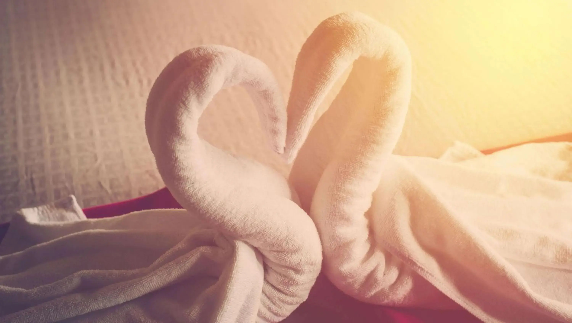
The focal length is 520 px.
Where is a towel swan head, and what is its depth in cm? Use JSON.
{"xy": [346, 140], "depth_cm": 69.3}
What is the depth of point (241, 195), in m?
0.63
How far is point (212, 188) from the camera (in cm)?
60.0
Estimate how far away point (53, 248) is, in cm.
76.9
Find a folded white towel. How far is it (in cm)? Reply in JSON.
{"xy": [230, 175], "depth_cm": 65.4}
